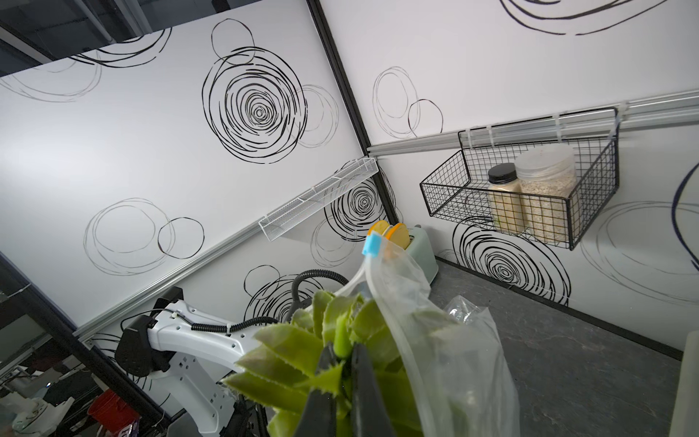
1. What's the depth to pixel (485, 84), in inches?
~19.5 inches
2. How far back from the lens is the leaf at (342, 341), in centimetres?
~9.1 centimetres
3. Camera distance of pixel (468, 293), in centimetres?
~71.9 centimetres
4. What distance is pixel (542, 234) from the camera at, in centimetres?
~37.1 centimetres
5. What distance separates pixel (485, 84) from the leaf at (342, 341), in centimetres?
~58.0 centimetres
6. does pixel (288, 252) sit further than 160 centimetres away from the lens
no
